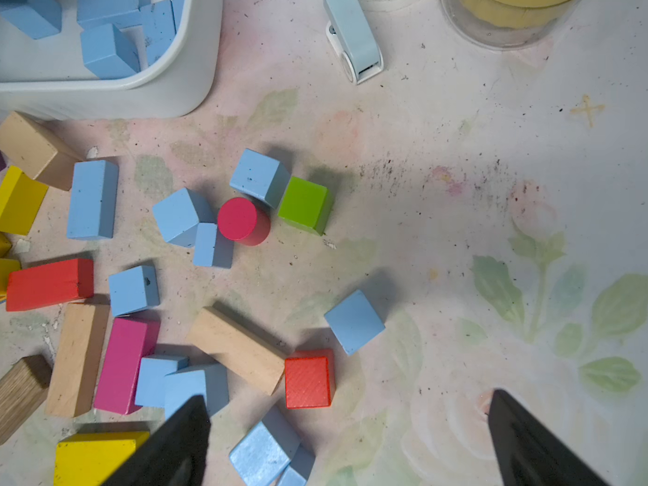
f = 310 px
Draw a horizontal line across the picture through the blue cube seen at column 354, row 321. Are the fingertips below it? Yes.
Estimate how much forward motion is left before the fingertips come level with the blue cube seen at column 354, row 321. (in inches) In the pointing direction, the distance still to close between the jaws and the blue cube seen at column 354, row 321 is 3.9 inches.
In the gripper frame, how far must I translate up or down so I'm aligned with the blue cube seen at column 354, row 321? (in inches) For the arm to point straight at the blue cube seen at column 354, row 321, its up/down shift in the gripper's frame is 2.3 inches down.
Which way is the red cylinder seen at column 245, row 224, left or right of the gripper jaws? To reach the red cylinder seen at column 245, row 224, the hand has to go left.
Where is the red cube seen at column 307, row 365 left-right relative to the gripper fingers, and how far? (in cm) Measured sideways from the fingers, the position of the red cube seen at column 307, row 365 is 2.4 centimeters to the left.
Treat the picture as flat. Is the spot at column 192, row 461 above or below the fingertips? The spot at column 192, row 461 appears below the fingertips in the picture.
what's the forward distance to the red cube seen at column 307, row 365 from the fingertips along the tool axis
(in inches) In the pointing direction, the distance still to close between the jaws and the red cube seen at column 307, row 365 is 3.3 inches.
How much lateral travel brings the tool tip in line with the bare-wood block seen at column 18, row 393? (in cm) The lateral move that lines the hand up with the bare-wood block seen at column 18, row 393 is 24.5 centimeters to the left.
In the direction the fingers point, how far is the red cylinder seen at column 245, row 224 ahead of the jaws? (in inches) Moving straight along its axis, the tool tip reaches the level of the red cylinder seen at column 245, row 224 after 5.6 inches.
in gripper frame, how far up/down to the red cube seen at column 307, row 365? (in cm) The up/down offset of the red cube seen at column 307, row 365 from the tool axis, in the end effector's frame, is 8.1 centimeters down.
